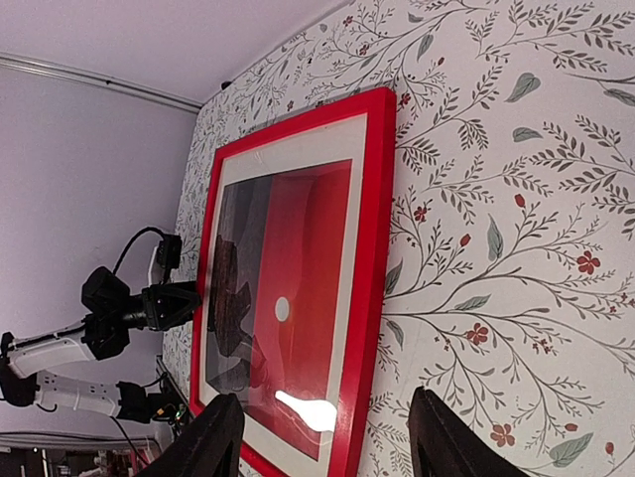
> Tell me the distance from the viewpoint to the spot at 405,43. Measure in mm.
301 mm.
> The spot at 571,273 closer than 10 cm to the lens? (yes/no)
No.
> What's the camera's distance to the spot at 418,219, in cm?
26.8 cm.
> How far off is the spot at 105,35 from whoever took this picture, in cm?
51.9 cm.
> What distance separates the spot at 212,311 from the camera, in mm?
514 mm.
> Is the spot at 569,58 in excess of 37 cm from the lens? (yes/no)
No.
